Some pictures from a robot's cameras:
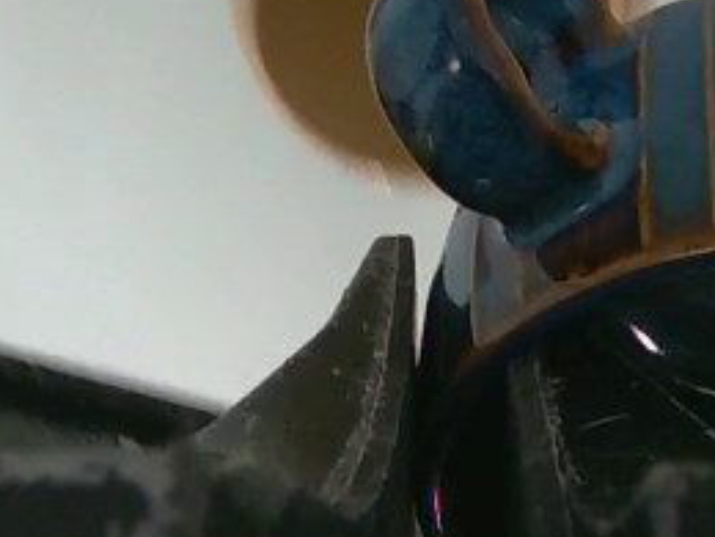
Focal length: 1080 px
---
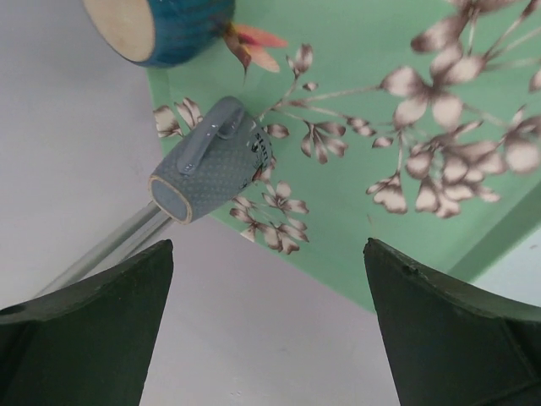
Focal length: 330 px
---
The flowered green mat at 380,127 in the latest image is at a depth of 0.21 m.
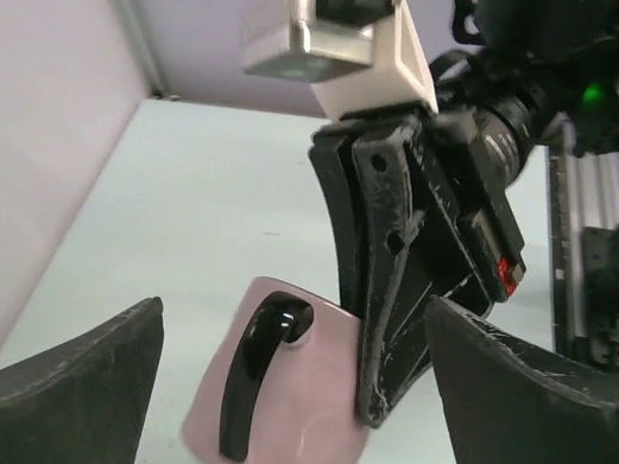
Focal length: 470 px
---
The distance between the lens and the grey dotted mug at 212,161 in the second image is 0.24 m.
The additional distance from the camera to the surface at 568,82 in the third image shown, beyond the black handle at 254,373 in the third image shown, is 0.07 m.
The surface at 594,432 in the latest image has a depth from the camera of 0.06 m.
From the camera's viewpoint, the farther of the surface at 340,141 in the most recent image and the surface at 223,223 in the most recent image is the surface at 223,223 in the most recent image.
